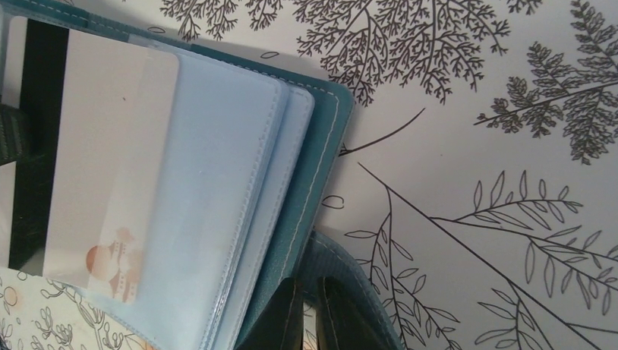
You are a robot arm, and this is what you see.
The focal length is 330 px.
The range from the camera to the point at (16, 239) is 4.4 inches.
From the lens, the point at (316, 217) is about 3.8 inches away.
The Euclidean distance from the point at (145, 77) to the point at (16, 239) measures 2.9 inches.
